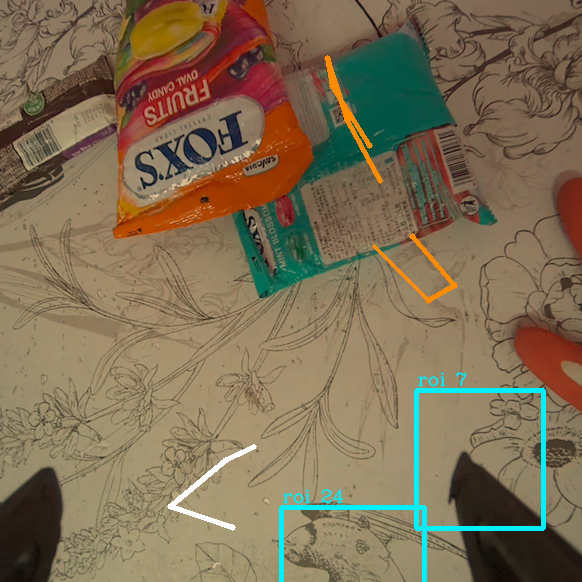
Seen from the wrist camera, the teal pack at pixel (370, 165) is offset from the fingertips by 70 mm to the right.
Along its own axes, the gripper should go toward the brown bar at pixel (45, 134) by 147 mm to the left and 37 mm up.
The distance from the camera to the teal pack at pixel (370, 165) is 235 mm.
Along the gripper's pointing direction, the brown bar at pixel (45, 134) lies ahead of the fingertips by 233 mm.
